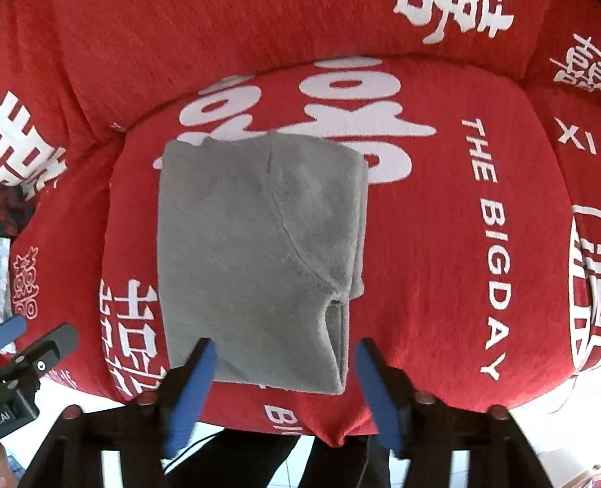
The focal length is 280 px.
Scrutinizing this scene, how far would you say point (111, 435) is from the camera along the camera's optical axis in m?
0.052

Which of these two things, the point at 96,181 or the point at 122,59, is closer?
the point at 122,59

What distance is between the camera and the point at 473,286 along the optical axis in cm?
25.7

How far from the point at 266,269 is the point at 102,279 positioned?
1.059 ft

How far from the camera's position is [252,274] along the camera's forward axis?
255mm

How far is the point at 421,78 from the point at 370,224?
24.9cm

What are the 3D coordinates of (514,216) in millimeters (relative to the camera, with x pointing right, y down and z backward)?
(257, -41, -261)

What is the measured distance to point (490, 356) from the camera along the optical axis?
24.5 cm

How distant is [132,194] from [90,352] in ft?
0.964

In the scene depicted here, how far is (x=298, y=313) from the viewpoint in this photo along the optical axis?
0.238 metres

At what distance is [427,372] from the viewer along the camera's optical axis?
255 millimetres

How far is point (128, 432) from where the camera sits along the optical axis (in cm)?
5.4

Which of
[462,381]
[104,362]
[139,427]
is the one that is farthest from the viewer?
[104,362]

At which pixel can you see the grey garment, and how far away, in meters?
(255, 254), 0.258 meters

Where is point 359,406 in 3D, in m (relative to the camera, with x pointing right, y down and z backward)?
(0.069, 0.179, -0.267)

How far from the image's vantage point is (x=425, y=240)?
27.4cm

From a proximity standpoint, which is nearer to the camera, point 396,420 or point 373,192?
point 396,420

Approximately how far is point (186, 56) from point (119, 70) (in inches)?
4.17
